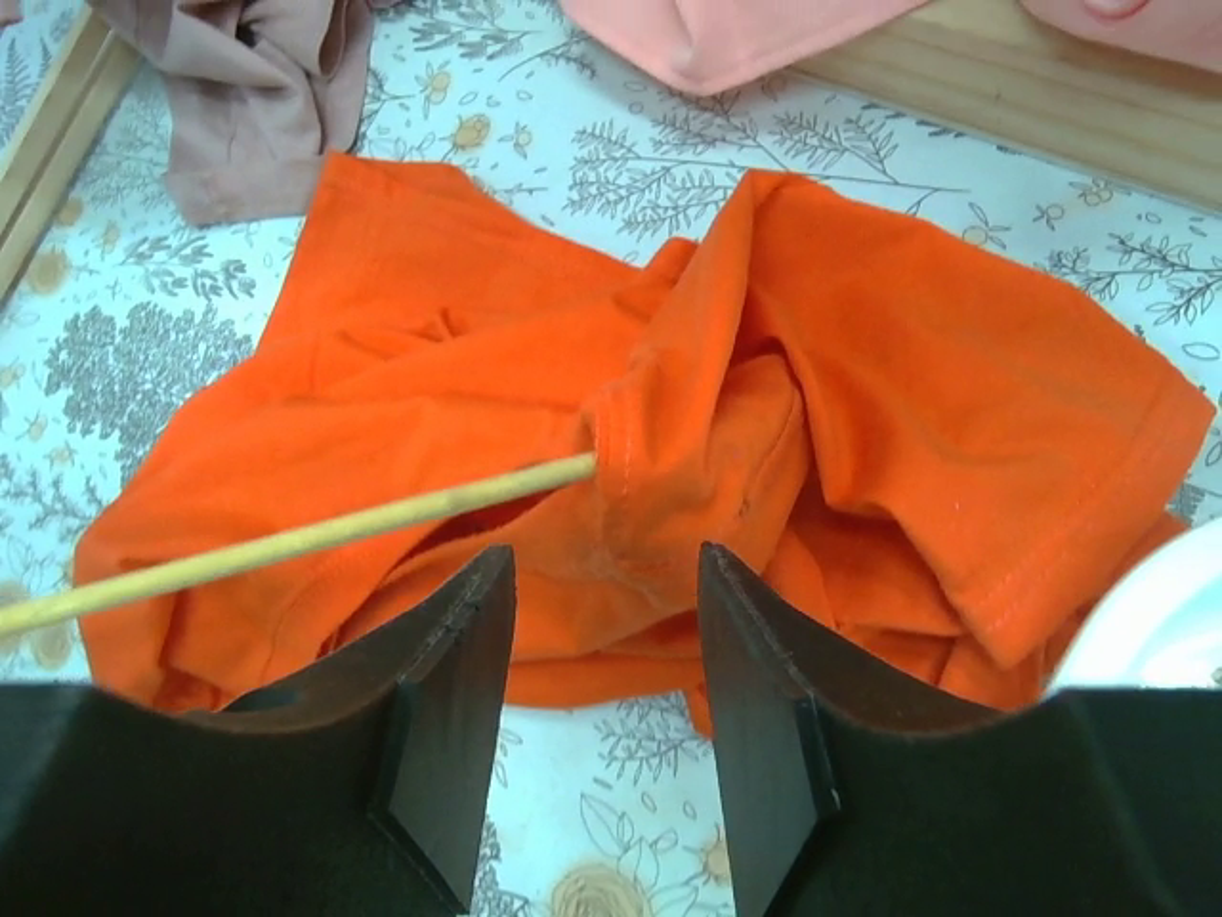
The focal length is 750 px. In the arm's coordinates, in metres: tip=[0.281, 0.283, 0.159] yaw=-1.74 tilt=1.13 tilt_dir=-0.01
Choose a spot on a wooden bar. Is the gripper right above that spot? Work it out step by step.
Wooden bar: at (974, 65)
Going straight down, the gripper lands at: (626, 570)
Gap right in the image ≈ 0.097 m
Gap up in the image ≈ 0.175 m
Image right, in the arm's axes = (cos(yaw), sin(yaw)) = (cos(-1.74), sin(-1.74)) = (-0.168, -0.986)
Image up, in the arm's axes = (-sin(yaw), cos(yaw)) = (0.986, -0.168)
Move = gap right * image right + gap up * image up = 0.097 * (-0.168, -0.986) + 0.175 * (0.986, -0.168) = (0.156, -0.125) m
Target = tip + move = (0.281, 0.283) + (0.156, -0.125) = (0.437, 0.158) m
Distance to move = sqrt(0.156^2 + (-0.125)^2) = 0.200 m
Lined up (within 0.02 m)? 0.200 >= 0.02, so no
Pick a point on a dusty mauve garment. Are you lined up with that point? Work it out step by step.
Dusty mauve garment: at (264, 75)
Going straight down, the gripper lands at: (626, 570)
Gap right in the image ≈ -0.217 m
Gap up in the image ≈ 0.260 m
Image right, in the arm's axes = (cos(yaw), sin(yaw)) = (cos(-1.74), sin(-1.74)) = (-0.168, -0.986)
Image up, in the arm's axes = (-sin(yaw), cos(yaw)) = (0.986, -0.168)
Move = gap right * image right + gap up * image up = -0.217 * (-0.168, -0.986) + 0.260 * (0.986, -0.168) = (0.293, 0.170) m
Target = tip + move = (0.281, 0.283) + (0.293, 0.170) = (0.574, 0.453) m
Distance to move = sqrt(0.293^2 + 0.170^2) = 0.339 m
Lined up (within 0.02 m)? 0.339 >= 0.02, so no
